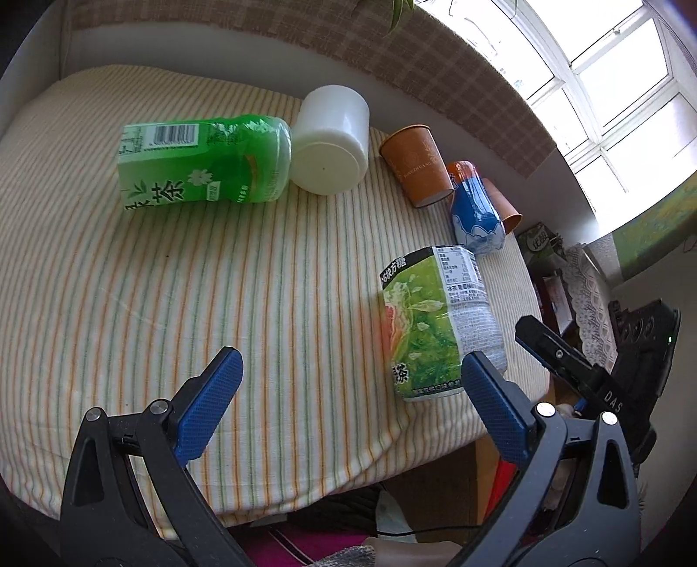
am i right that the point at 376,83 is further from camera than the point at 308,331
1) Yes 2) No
1)

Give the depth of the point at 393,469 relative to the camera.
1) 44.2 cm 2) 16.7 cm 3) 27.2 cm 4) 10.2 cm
2)

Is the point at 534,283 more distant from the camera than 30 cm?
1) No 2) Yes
2)

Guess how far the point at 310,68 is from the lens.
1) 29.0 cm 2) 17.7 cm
1)

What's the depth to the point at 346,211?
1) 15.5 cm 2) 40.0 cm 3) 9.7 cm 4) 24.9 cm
4)

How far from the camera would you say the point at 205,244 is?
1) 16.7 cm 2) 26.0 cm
1)

